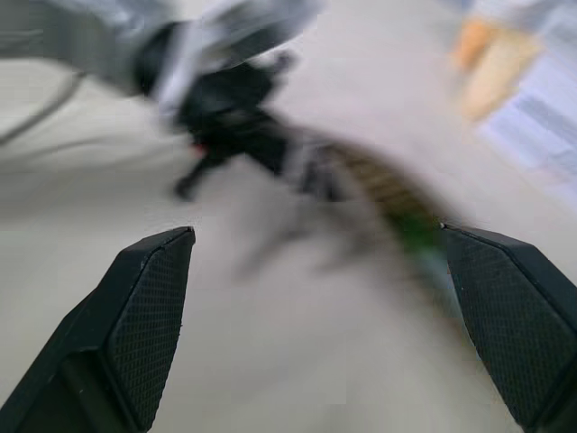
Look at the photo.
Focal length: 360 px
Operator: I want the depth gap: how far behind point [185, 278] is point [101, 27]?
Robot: about 8.8 cm
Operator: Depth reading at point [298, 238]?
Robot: about 26.4 cm
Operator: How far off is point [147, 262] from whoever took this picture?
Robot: about 7.0 cm
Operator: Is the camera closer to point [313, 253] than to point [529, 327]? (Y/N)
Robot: N
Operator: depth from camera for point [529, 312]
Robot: about 6.5 cm
